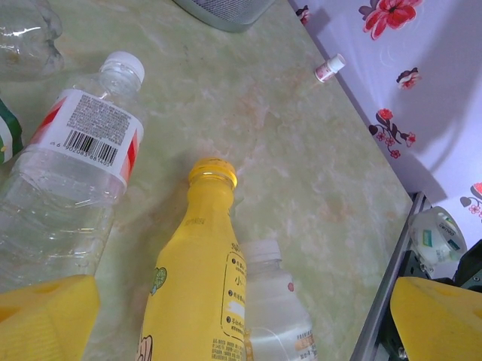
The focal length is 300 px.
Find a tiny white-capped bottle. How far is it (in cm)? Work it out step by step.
Position in the image: (329, 68)
Edges: (316, 77), (343, 58)
Size in pixels = sqrt((343 - 316)^2 + (77 - 58)^2) = 33 px
Real size: about 5.7 cm
Distance from the camera = focal length * real size / size in pixels = 300 * 5.7 / 33 = 51.8 cm
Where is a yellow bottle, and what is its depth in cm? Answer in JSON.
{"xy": [199, 277], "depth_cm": 18.2}
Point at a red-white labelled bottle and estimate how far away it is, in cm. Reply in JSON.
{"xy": [75, 172], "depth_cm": 16.6}
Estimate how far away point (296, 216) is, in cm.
36.6
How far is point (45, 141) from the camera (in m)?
0.17
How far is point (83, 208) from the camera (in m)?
0.16
